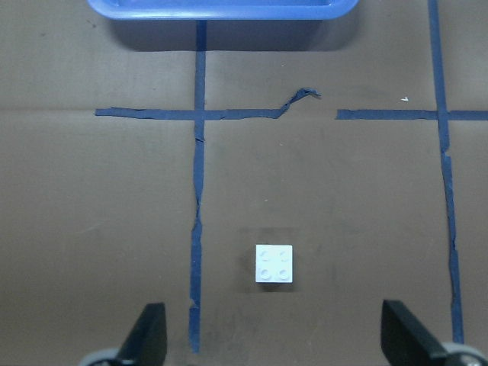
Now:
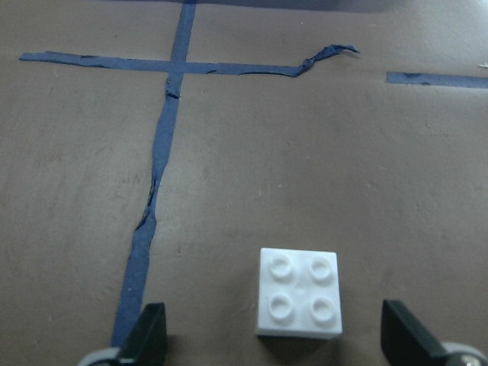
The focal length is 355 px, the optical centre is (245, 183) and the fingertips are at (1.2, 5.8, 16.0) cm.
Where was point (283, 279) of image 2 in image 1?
[266, 260]
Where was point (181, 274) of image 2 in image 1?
[218, 253]
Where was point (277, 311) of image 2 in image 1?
[264, 275]
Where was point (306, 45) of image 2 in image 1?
[284, 90]
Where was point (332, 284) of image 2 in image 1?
[289, 261]
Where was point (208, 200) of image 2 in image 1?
[228, 211]
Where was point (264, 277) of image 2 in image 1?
[257, 259]
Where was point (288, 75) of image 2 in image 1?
[272, 117]
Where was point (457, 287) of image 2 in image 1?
[354, 252]
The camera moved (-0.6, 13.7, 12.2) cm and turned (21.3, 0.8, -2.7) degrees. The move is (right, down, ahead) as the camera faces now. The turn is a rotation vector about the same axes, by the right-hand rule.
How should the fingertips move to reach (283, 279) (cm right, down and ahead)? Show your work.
Same point in image 1: (266, 260)
Lens distortion: small
Corrected for the turn = (266, 260) rotated by (-21.3, -0.8, 2.7) degrees = (256, 419)
Parallax in y = 419 - 279 = 140 px
Pixels from centre = 419 - 183 = 236 px
Depth = (focal length · move down - pixels from centre · move ahead) / parallax = (355 · 13.7 - 236 · 12.2) / 140 = (4863.5 - 2879.2) / 140 = 1984.3 / 140 = 14.2 cm
Right of the camera = (x - centre x) · depth / focal length = (283 - 245) · 14.2 / 355 = 1.5 cm
Down from the camera = (y - centre y) · depth / focal length = (279 - 183) · 14.2 / 355 = 3.8 cm
Offset = (right, down, depth) - fingertips = (1.5, 3.8, 14.2) - (1.2, 5.8, 16.0) = (0.3, -2.0, -1.8) cm
Would the fingertips close on that exact spot? no
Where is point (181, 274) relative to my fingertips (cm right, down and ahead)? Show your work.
Same point in image 1: (218, 253)
Lens distortion: small
Corrected for the turn = (218, 253) rotated by (-21.3, -0.8, 2.7) degrees = (201, 407)
Parallax in y = 407 - 274 = 133 px
Pixels from centre = 407 - 183 = 224 px
Depth = (focal length · move down - pixels from centre · move ahead) / parallax = (355 · 13.7 - 224 · 12.2) / 133 = (4863.5 - 2732.8) / 133 = 2130.7 / 133 = 16.0 cm
Right of the camera = (x - centre x) · depth / focal length = (181 - 245) · 16.0 / 355 = -2.9 cm
Down from the camera = (y - centre y) · depth / focal length = (274 - 183) · 16.0 / 355 = 4.1 cm
Offset = (right, down, depth) - fingertips = (-2.9, 4.1, 16.0) - (1.2, 5.8, 16.0) = (-4.1, -1.7, 0.0) cm
Would the fingertips close on that exact spot? maybe
